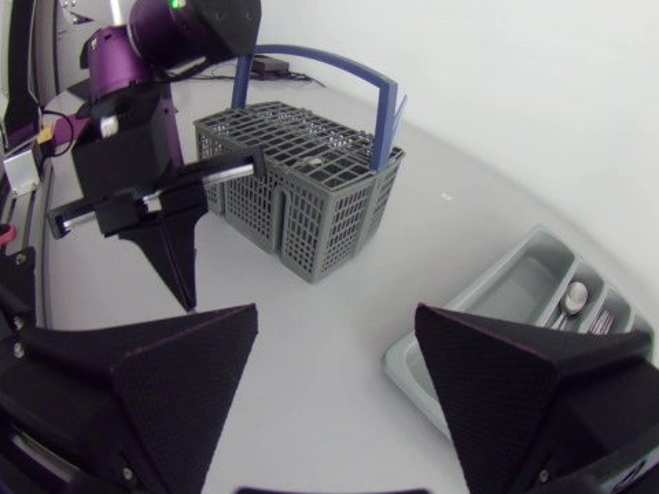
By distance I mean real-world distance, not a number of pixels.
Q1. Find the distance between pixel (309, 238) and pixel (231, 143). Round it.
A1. About 13 cm apart.

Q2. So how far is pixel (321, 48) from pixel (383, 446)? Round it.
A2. The distance is about 118 cm.

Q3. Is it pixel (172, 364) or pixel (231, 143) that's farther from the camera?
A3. Pixel (231, 143) lies farther out.

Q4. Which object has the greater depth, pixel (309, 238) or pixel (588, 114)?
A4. That's pixel (588, 114).

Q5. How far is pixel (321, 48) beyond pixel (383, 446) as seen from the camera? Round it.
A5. Something like 77 cm.

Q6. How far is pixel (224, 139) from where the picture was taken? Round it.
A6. It's roughly 30 cm from the lens.

